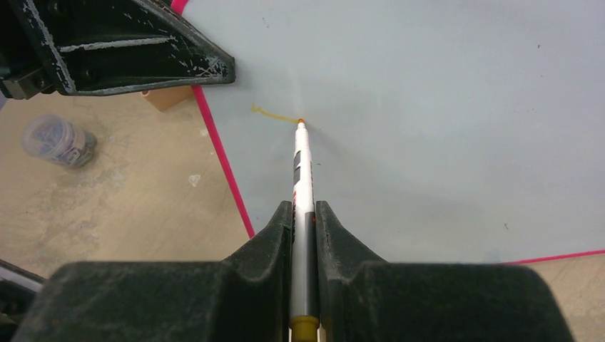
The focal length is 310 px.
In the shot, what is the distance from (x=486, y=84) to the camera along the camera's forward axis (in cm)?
19.3

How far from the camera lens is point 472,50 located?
178mm

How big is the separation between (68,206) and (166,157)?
14.6 centimetres

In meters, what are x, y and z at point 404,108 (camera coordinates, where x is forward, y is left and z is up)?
(0.201, -0.062, 0.044)

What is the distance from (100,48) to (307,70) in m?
0.107

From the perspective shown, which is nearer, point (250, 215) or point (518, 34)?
point (518, 34)

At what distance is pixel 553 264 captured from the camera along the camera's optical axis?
1.147ft

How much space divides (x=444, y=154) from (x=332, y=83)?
0.103 metres

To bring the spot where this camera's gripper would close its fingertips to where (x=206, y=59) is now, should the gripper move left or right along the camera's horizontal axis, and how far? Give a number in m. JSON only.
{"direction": "left", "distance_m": 0.052}

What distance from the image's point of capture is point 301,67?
7.09 inches

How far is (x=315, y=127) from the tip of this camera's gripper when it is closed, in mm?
75

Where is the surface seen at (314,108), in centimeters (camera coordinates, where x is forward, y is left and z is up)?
(19.8, -0.4, 4.3)

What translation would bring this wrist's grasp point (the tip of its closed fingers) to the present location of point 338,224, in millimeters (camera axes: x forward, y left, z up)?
(-37, -13, -2)

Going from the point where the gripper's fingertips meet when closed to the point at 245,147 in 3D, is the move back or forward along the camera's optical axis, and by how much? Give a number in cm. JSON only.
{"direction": "forward", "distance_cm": 6.5}

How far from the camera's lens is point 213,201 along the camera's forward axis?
1.313ft

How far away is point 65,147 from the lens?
38.8cm

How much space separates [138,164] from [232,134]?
282 millimetres

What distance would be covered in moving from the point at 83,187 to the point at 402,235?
1.370ft

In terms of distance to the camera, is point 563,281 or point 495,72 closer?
point 495,72

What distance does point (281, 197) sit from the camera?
0.811 feet

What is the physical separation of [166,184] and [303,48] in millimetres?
313

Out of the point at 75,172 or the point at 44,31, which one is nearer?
the point at 44,31

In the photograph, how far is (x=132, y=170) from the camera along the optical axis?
16.54 inches

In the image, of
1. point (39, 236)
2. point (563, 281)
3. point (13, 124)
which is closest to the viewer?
point (563, 281)

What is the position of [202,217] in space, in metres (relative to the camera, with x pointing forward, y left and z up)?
(0.395, 0.135, -0.053)

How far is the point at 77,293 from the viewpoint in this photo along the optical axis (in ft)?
0.106

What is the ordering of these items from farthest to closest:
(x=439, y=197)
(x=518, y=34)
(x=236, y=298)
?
(x=439, y=197) → (x=518, y=34) → (x=236, y=298)
